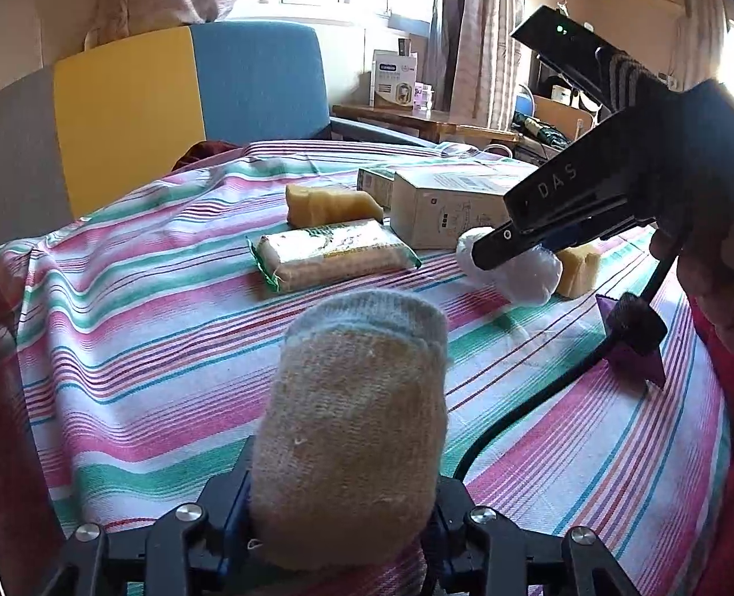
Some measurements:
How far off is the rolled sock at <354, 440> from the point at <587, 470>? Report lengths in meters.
I get 0.116 m.
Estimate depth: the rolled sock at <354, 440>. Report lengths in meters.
That's 0.075 m.
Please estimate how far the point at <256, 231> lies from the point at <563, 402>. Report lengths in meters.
Roughly 0.250 m.
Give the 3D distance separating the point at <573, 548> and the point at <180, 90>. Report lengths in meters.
Just about 1.004 m.
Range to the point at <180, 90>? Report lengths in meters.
0.685 m.
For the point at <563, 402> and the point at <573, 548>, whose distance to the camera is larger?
The point at <563, 402>.
